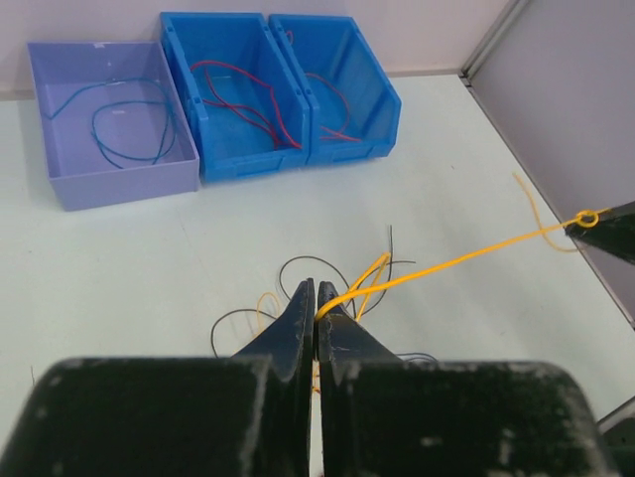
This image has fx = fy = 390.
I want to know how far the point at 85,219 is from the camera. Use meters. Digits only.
0.487

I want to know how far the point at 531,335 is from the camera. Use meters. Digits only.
0.604

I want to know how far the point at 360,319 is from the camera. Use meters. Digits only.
0.533

